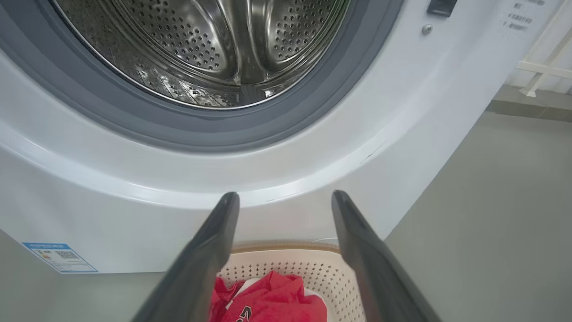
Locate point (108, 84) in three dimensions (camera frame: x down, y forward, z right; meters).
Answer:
(-0.083, 0.251, -0.192)

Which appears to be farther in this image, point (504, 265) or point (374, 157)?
point (504, 265)

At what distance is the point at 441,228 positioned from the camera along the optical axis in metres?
0.62

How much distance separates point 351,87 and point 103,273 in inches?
21.80

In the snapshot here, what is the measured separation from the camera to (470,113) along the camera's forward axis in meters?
0.25

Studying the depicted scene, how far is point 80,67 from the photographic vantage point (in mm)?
230

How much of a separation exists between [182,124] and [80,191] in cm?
14.6

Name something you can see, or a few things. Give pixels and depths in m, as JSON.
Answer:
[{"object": "drum", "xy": [208, 40], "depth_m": 0.539}]

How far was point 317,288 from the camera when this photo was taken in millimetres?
436

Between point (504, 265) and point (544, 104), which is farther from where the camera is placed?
point (544, 104)

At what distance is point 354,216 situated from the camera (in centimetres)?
8.6

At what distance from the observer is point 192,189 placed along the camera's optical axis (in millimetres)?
305

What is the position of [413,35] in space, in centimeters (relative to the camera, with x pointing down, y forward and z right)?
(-11.2, 21.2, 11.4)

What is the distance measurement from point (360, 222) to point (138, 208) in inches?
12.08

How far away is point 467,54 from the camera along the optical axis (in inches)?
8.31

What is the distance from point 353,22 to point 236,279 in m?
0.41

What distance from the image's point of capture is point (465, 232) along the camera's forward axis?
0.62 metres

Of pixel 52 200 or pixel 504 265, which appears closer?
pixel 52 200
